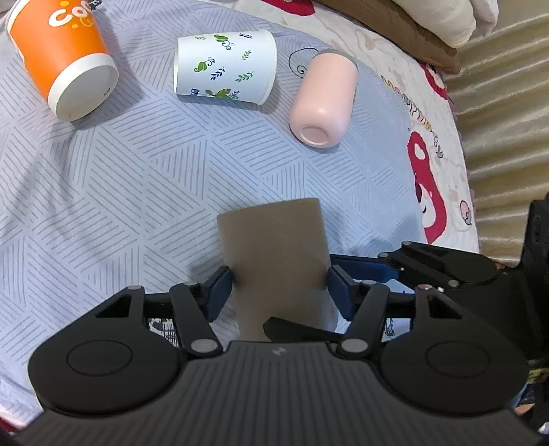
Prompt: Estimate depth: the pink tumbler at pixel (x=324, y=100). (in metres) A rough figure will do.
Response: 0.22 metres.

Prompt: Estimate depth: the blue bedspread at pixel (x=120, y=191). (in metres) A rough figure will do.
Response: 0.17 metres.

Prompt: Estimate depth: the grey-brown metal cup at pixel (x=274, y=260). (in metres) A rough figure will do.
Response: 0.13 metres.

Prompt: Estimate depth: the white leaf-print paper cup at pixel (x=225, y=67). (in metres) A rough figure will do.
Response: 0.18 metres.

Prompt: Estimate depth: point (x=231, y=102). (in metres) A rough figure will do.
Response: 0.23 metres.

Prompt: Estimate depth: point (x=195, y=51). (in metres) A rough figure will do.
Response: 0.16 metres.

